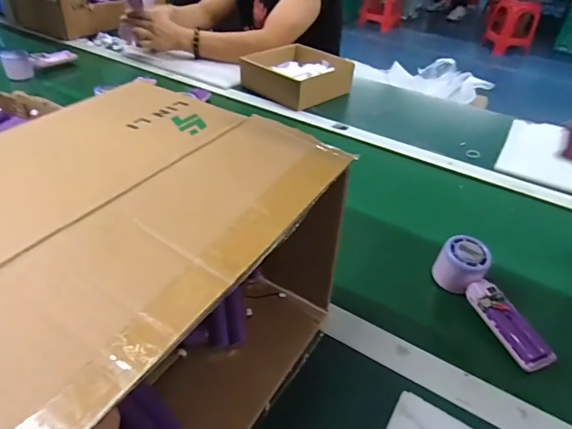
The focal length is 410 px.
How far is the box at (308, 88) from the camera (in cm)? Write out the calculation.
Endpoints: (239, 59), (348, 93)
Real size ≈ 27.9 cm
Apparent size = sqrt((348 - 239)^2 + (93 - 59)^2) = 114 px
Depth = focal length * real size / apparent size = 410 * 27.9 / 114 = 100.3 cm
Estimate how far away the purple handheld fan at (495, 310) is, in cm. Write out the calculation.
Endpoints: (442, 246), (556, 359)
Real size ≈ 19.3 cm
Apparent size = sqrt((556 - 442)^2 + (359 - 246)^2) = 161 px
Depth = focal length * real size / apparent size = 410 * 19.3 / 161 = 49.1 cm
